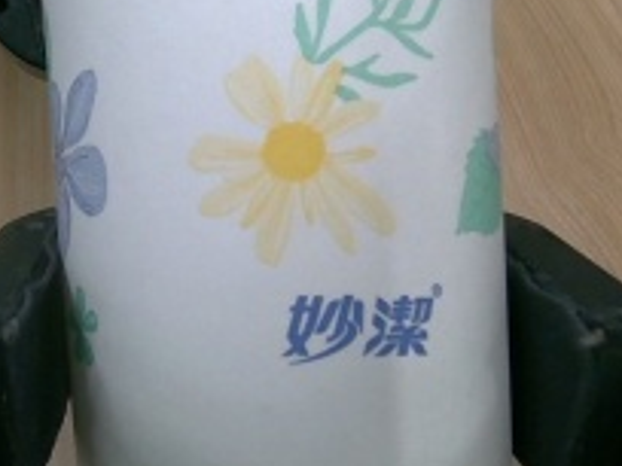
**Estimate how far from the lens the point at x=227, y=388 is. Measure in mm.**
72

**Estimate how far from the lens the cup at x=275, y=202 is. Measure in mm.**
71

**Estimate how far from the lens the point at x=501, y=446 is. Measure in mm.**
84

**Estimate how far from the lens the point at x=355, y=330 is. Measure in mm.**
73

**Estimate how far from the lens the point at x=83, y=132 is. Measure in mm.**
75

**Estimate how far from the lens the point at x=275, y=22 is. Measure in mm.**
70

